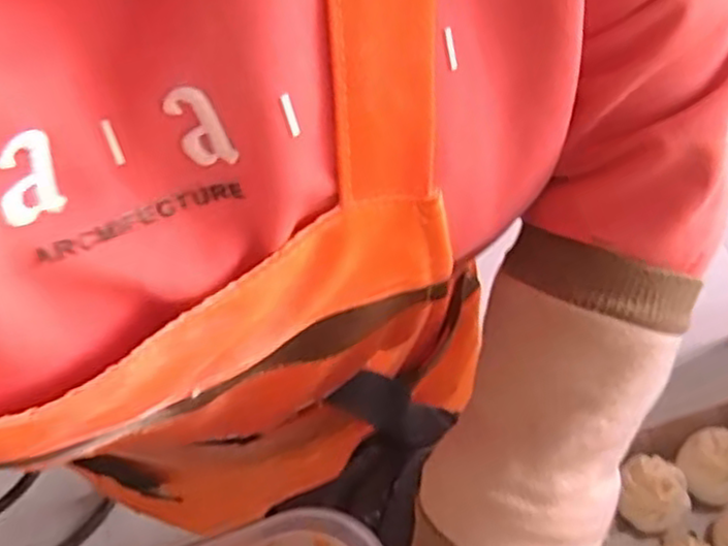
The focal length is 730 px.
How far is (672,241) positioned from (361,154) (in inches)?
4.49

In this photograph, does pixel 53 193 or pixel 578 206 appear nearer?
pixel 53 193

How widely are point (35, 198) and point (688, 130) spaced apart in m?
0.179

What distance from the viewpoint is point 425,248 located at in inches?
8.83

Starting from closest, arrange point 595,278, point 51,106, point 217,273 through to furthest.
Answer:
1. point 51,106
2. point 217,273
3. point 595,278

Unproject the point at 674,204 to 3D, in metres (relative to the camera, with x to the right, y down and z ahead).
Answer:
(0.102, -0.022, 0.227)

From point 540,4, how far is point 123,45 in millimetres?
100

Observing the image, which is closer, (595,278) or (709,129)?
(709,129)

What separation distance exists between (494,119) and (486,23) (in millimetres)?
29

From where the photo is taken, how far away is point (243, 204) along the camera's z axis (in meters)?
0.197

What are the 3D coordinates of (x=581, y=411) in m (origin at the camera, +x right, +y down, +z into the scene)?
(0.078, 0.049, 0.251)

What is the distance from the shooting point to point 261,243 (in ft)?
0.658

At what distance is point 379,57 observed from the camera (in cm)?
17.9

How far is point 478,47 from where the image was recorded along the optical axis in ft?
0.627

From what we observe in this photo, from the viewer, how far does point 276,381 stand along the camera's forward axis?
0.293 m

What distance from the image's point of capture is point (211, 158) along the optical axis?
0.189 meters

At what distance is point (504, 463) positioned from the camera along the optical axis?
26.4 centimetres

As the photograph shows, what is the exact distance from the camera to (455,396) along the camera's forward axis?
23.66 inches

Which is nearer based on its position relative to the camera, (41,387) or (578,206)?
(41,387)

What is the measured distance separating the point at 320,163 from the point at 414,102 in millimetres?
29

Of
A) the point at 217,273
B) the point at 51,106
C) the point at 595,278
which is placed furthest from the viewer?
the point at 595,278

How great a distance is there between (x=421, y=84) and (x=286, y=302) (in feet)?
0.249

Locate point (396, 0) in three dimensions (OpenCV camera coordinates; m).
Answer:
(0.008, -0.064, 0.171)
